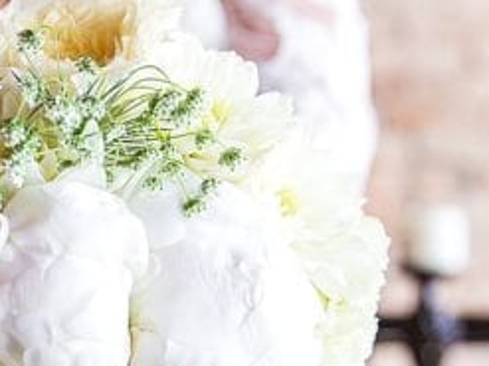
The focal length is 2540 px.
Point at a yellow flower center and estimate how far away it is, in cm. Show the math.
Position in the image: (86, 32)
Endpoints: (46, 34), (123, 30)
Size in pixels = √((123 - 46)² + (34 - 30)²) = 77 px
True size ≈ 3.3 cm
Distance from the camera = focal length · true size / size in pixels = 2540 · 3.3 / 77 = 108.9 cm
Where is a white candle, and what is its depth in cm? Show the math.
Position in the image: (438, 240)
Endpoints: (432, 204), (444, 275)
Size in pixels = √((444 - 432)² + (275 - 204)²) = 72 px
True size ≈ 8.9 cm
Distance from the camera = focal length · true size / size in pixels = 2540 · 8.9 / 72 = 314.0 cm
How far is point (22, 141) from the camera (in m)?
1.029
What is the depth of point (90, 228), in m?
1.013
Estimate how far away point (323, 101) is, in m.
1.367
